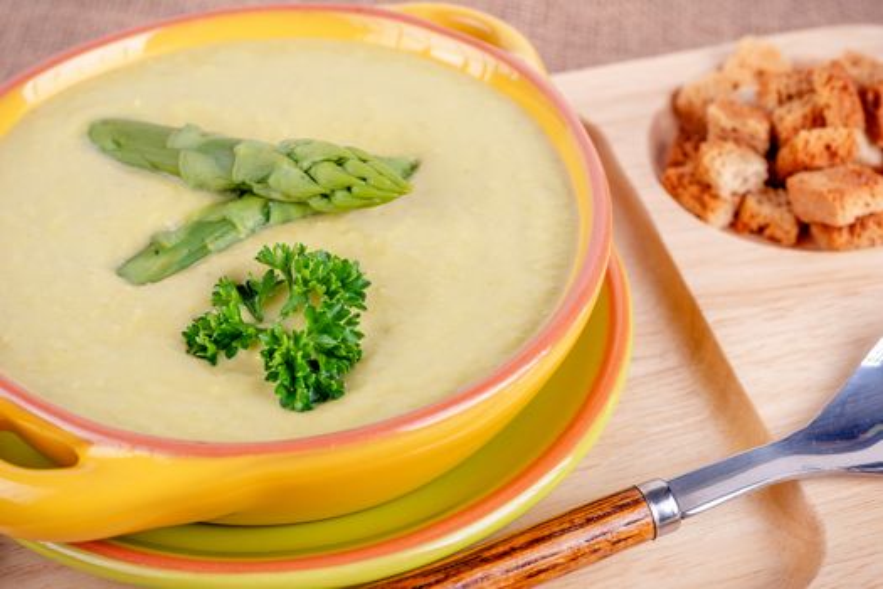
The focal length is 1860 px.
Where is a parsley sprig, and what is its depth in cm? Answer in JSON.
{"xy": [281, 344], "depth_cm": 32.9}
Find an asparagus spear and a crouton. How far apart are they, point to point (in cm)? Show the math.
Asparagus spear: pixel (258, 164), depth ≈ 36.7 cm
Crouton: pixel (816, 150), depth ≈ 43.1 cm
Difference in the image plane ≈ 12.3 cm
Depth difference = 43.1 − 36.7 = 6.4 cm
Straight-line distance = √(difference in the image plane² + depth difference²) = √(12.3² + 6.4²) = 13.9 cm
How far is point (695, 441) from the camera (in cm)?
37.5
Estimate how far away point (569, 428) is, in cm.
34.5
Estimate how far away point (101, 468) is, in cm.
31.0
